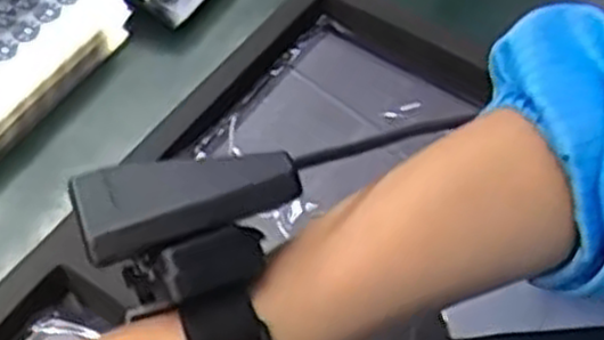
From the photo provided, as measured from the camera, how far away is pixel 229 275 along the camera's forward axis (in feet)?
0.892

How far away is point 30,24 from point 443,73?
0.698 ft

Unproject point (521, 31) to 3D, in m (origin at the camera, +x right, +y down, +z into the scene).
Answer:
(0.080, -0.051, 0.326)

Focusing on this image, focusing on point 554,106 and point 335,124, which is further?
point 335,124

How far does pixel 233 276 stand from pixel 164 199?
1.25 inches

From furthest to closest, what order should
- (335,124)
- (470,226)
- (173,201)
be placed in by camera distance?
(335,124) → (470,226) → (173,201)

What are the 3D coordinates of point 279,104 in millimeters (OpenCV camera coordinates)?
(-11, -33, 443)

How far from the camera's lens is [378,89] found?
45.5 cm

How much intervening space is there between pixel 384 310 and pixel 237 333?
1.99 inches

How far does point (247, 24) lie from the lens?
0.508 meters

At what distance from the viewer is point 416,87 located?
46.0 cm

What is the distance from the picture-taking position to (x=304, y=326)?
285 millimetres

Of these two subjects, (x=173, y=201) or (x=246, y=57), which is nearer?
(x=173, y=201)

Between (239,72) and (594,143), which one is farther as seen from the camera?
(239,72)

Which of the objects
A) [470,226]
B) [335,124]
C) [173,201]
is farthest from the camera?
[335,124]

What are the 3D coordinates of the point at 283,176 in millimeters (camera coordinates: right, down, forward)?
(-6, 2, 278)

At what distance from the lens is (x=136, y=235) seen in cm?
26.6

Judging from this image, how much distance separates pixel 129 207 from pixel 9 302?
138 millimetres

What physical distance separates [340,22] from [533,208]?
20.9 cm

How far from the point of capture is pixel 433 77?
46.6 cm

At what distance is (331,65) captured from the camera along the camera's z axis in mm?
461

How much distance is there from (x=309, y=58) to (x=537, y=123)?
6.94 inches

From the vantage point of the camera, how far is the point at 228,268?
27.2 cm
